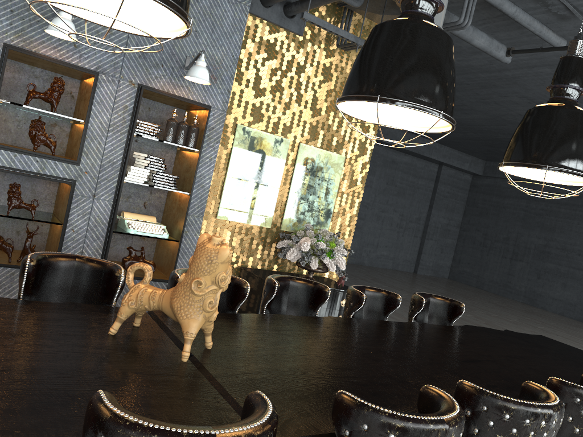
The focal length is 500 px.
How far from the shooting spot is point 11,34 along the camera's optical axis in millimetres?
4103

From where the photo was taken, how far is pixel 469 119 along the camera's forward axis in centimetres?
1180

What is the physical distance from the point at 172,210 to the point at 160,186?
50 centimetres

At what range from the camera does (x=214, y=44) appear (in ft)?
16.5

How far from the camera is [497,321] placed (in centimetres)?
1089

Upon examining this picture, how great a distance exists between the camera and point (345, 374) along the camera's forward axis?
7.57 feet

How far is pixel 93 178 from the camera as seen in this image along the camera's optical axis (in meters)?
4.61

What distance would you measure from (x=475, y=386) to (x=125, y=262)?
146 inches

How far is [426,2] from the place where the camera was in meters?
2.49

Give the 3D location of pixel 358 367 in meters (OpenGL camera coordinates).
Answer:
(0.33, -0.75, -2.45)

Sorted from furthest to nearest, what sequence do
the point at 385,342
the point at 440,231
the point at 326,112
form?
1. the point at 440,231
2. the point at 326,112
3. the point at 385,342

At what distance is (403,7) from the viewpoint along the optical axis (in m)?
2.55

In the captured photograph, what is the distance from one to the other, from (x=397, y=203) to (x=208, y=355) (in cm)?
1491

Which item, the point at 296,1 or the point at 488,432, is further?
the point at 296,1

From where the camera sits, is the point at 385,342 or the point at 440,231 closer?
the point at 385,342

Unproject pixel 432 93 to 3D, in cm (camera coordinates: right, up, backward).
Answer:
(65, 55, -233)

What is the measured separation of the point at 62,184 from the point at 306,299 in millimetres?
2742

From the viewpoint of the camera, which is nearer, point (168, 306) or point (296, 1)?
point (168, 306)

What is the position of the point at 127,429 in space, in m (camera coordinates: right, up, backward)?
(-0.36, -0.48, -1.12)

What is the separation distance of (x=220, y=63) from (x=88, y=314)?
11.2 feet

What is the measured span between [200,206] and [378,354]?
2956 mm

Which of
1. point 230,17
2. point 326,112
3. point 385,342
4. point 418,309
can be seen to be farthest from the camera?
point 326,112

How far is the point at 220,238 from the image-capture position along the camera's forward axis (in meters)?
2.07
